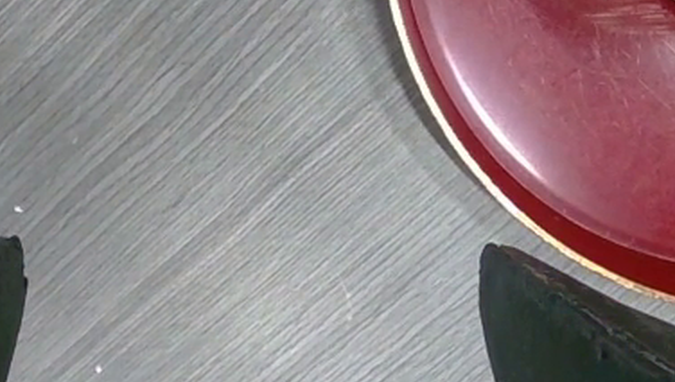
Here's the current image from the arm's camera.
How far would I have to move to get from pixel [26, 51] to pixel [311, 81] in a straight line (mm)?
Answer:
109 millimetres.
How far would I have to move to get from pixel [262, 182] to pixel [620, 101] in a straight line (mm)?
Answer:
137 millimetres.
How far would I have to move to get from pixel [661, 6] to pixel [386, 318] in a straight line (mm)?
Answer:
156 millimetres.
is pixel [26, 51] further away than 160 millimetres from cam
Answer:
Yep.
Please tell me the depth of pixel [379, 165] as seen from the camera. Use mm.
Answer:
302 millimetres.
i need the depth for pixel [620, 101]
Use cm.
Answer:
29.8 centimetres.
